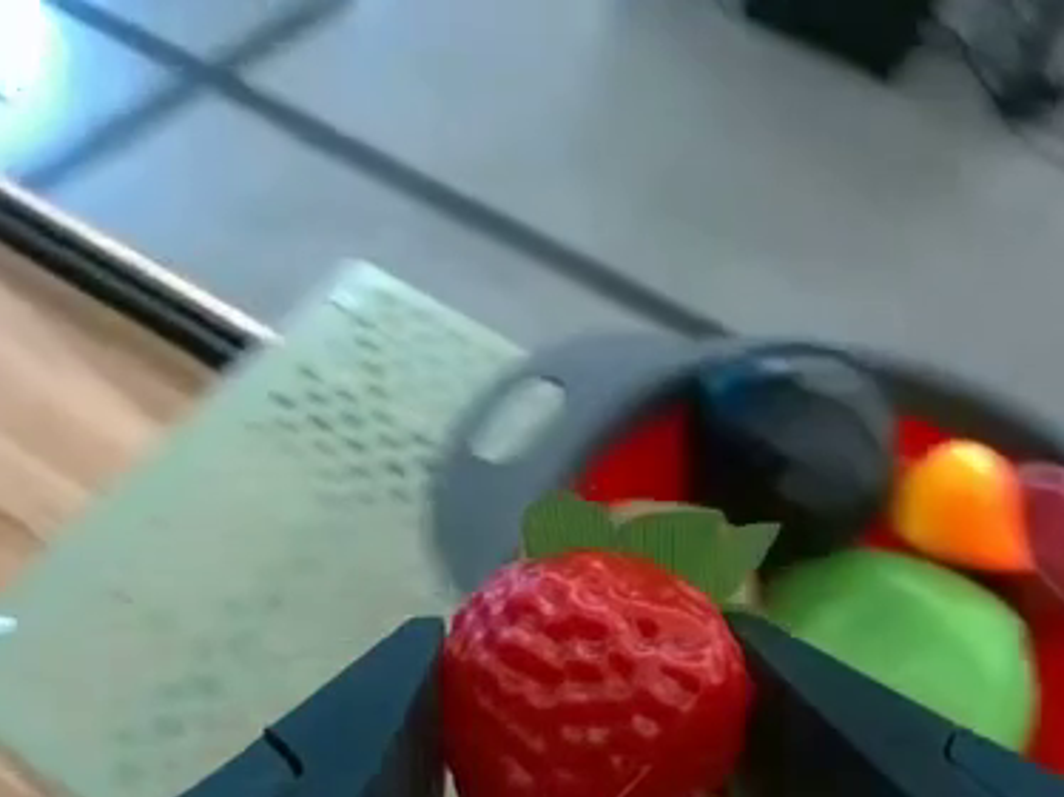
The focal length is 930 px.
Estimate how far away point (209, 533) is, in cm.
29.6
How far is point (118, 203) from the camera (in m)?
1.768
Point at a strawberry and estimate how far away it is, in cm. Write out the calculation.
Pixel: (596, 681)
Endpoints: (445, 760), (750, 705)
Size in pixels = sqrt((750 - 445)^2 + (760 - 705)^2) = 310 px
Real size ≈ 3.1 cm
Distance from the camera = focal length * real size / size in pixels = 930 * 3.1 / 310 = 9.3 cm
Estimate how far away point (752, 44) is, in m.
2.444
